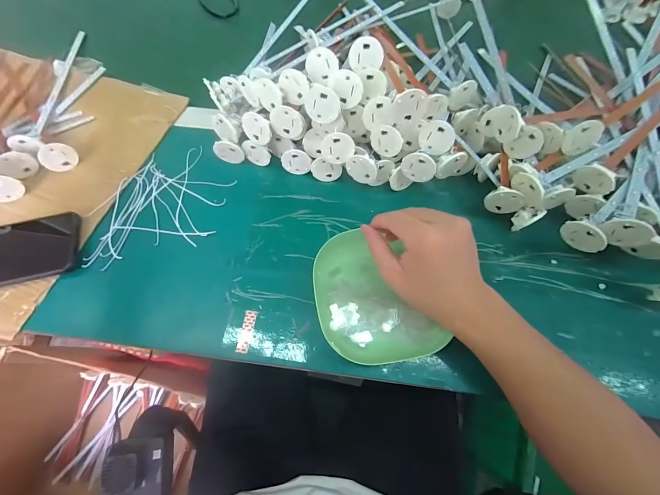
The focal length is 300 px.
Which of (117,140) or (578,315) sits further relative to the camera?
(117,140)

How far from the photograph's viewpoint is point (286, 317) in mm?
327

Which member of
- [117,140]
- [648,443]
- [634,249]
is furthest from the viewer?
[117,140]

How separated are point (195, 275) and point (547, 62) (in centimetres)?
63.1

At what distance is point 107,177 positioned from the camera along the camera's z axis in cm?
39.9

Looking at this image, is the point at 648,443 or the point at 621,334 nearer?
the point at 648,443

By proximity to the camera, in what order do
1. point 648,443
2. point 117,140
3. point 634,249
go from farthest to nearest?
point 117,140 > point 634,249 > point 648,443

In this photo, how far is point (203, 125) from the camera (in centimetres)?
42.9

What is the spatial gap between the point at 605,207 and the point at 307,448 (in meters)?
0.556

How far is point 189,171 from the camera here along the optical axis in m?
0.401

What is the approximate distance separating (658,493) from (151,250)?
516 mm

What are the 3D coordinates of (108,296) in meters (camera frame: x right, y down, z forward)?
(-0.254, 0.056, 0.341)

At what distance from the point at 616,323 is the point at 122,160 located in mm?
631

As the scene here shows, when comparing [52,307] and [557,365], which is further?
[52,307]

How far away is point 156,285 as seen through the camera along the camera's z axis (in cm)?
34.4

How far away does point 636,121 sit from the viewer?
346mm

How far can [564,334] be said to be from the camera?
1.036 ft

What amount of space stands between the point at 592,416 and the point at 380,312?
187 mm

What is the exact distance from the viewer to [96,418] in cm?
92.5

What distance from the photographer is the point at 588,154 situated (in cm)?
32.7

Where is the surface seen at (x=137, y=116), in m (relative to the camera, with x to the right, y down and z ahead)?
(-0.284, -0.192, 0.439)

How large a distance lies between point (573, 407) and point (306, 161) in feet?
1.166

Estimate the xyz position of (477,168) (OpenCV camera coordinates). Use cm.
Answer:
(18.6, -10.0, 37.7)
